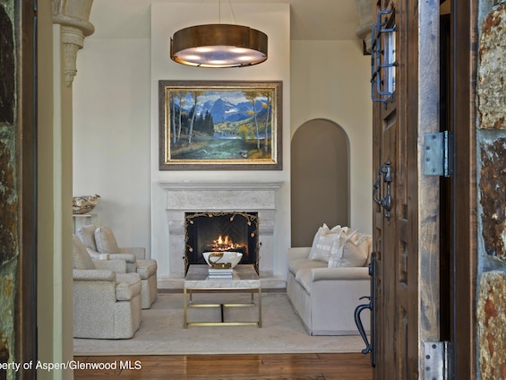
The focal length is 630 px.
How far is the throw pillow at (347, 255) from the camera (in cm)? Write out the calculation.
Edges: (329, 257), (367, 257)
True size ≈ 34.9 cm
Apparent size = 367 − 329 = 38 px
Depth = focal length × true size ÷ apparent size = 630 × 34.9 ÷ 38 = 578.6 cm
